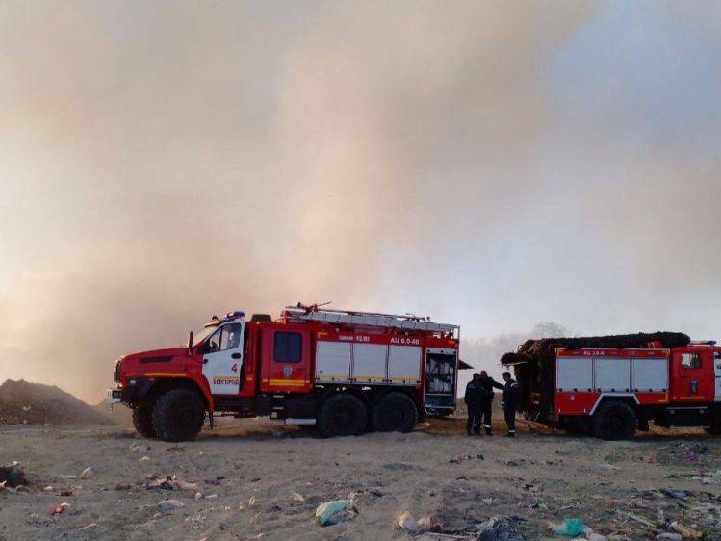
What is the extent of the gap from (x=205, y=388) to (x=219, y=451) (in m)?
2.72

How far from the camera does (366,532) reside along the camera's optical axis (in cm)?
661

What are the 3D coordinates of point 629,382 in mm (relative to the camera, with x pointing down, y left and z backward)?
(3068, -7315, -16635)

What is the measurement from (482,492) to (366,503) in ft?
5.70

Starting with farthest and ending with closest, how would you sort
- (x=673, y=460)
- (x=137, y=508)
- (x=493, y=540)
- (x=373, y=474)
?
(x=673, y=460), (x=373, y=474), (x=137, y=508), (x=493, y=540)

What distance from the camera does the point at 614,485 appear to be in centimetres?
976

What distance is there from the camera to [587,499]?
27.5 feet

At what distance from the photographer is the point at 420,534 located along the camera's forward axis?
636 centimetres

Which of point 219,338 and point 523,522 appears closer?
point 523,522

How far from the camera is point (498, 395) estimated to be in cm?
3242

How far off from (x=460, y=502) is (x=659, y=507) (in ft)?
8.71

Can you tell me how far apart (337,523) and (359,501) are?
1069 millimetres

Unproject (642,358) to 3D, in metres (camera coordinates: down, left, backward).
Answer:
(2.42, -7.70, -16.67)

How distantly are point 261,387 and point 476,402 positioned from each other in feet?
18.9

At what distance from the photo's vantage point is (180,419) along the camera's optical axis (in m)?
14.4

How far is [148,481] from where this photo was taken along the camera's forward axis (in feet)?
30.9

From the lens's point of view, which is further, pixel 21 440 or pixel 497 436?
pixel 497 436

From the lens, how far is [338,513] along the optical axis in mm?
7076

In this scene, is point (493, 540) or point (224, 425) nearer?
point (493, 540)

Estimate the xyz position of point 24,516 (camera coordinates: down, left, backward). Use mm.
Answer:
(2845, 3873, -7285)

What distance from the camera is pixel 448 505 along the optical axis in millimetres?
7528

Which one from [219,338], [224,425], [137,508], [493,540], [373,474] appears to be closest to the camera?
[493,540]

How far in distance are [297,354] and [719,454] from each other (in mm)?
10106
